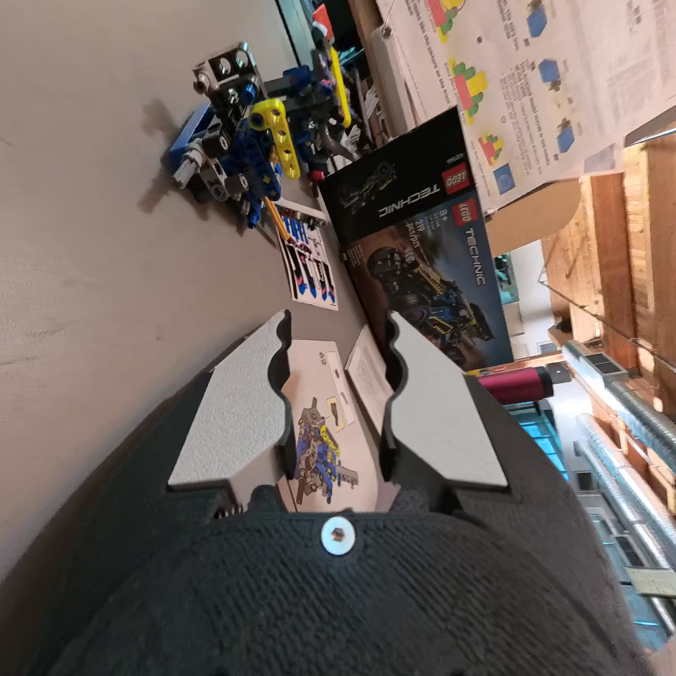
Estimate the distance from the camera to point (401,162). Give it in centimeters.
Answer: 26.3 cm
In terms of depth, which comes first from the camera: point (596,558) or point (643,295)?
Answer: Point (596,558)
Could you estimate how far point (375,439) is from the camera? Give it in centimeters.
Answer: 26.2 cm
In this picture, how far from the camera is point (642,385)? Give it in centimeters.
Answer: 475.0 cm
How far from the camera would you say point (88,362) is? Give it in centimeters.
Answer: 7.9 cm
Determine the distance from point (596,558) to point (629,180). Give it in centimeters.
Answer: 595.5 cm
Please estimate how far point (401,162) lies from point (375,439). Give it in centimeters.
Answer: 25.8 cm
